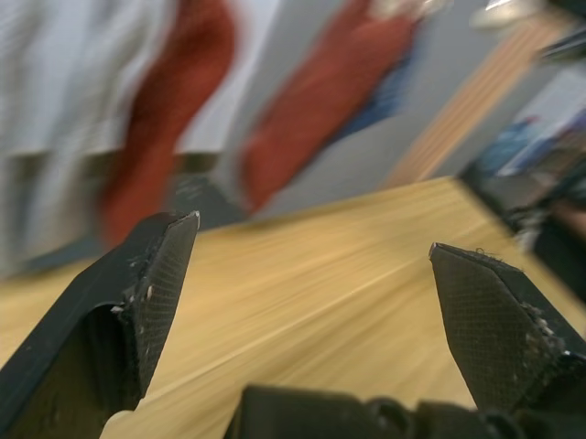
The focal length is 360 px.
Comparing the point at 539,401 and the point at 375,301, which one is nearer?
the point at 539,401

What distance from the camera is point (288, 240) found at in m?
0.446

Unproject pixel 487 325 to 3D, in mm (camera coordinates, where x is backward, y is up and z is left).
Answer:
(-77, -23, -42)

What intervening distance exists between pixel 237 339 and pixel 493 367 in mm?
283

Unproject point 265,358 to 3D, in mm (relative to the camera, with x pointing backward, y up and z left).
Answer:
(-325, -126, 22)

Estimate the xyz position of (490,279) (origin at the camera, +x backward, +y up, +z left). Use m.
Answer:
(-0.077, -0.013, -0.043)

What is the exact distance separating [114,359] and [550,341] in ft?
0.247

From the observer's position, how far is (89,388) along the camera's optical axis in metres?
0.060

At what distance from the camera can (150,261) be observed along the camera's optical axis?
68 mm

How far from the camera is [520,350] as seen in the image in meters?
0.067

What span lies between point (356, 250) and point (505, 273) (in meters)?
0.399

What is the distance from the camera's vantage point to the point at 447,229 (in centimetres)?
57.6

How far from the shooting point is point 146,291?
0.212 feet

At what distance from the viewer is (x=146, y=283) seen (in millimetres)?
64

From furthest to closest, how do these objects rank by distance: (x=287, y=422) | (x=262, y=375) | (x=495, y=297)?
(x=262, y=375), (x=495, y=297), (x=287, y=422)

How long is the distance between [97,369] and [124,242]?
0.93 inches

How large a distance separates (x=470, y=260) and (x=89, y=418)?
0.085m

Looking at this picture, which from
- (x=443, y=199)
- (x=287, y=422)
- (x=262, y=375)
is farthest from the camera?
(x=443, y=199)

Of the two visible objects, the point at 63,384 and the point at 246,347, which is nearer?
the point at 63,384

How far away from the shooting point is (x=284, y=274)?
0.404 meters

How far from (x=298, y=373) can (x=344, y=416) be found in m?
0.302

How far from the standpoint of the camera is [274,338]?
34.2 centimetres

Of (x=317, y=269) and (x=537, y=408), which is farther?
(x=317, y=269)
